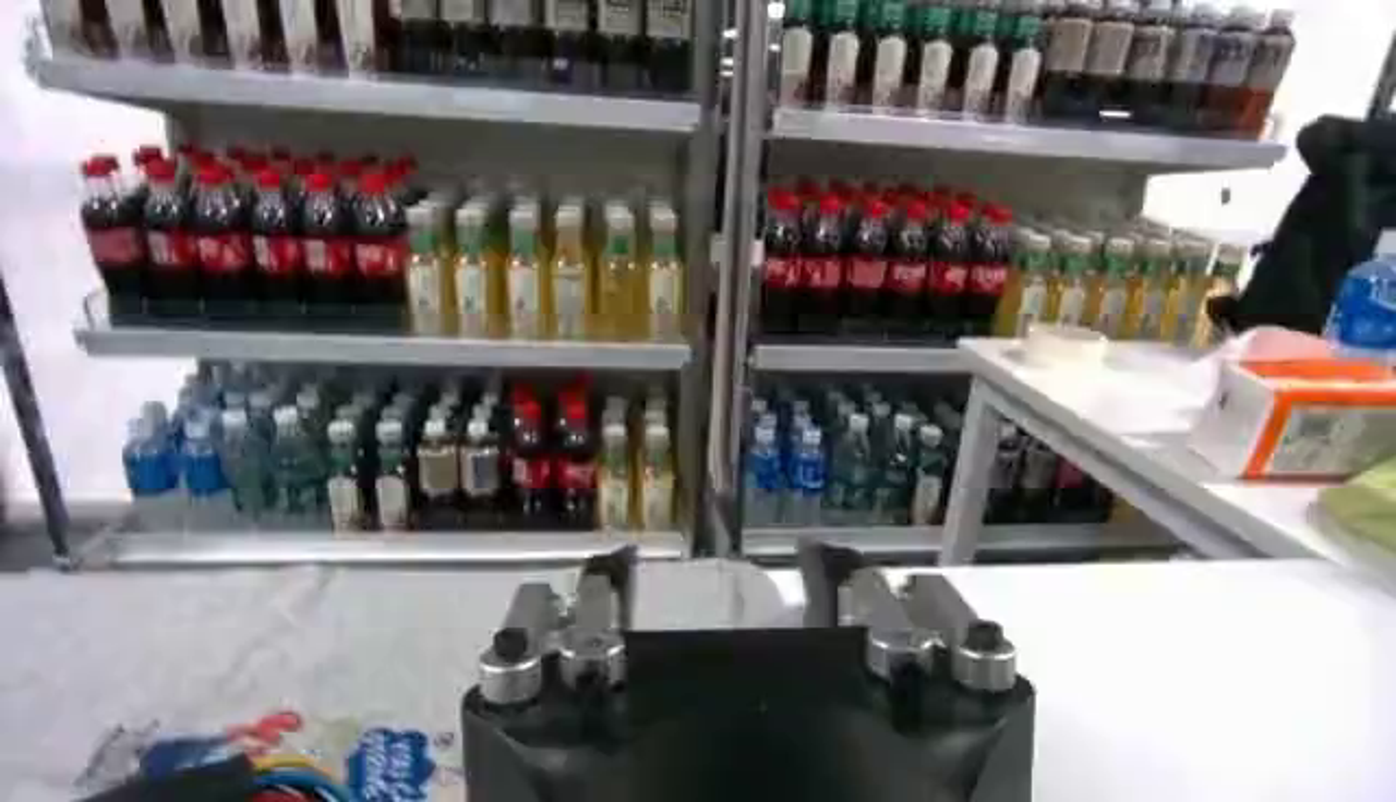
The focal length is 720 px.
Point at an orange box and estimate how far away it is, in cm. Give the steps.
Location: (1296, 421)
Edges: (1291, 362), (1291, 478)
Apparent size = 478 - 362 = 116 px
Physical size ≈ 10.0 cm
Depth = focal length × physical size / apparent size = 720 × 10.0 / 116 = 62.1 cm
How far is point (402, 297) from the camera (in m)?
1.117
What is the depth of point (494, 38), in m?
1.034
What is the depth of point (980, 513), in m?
1.092
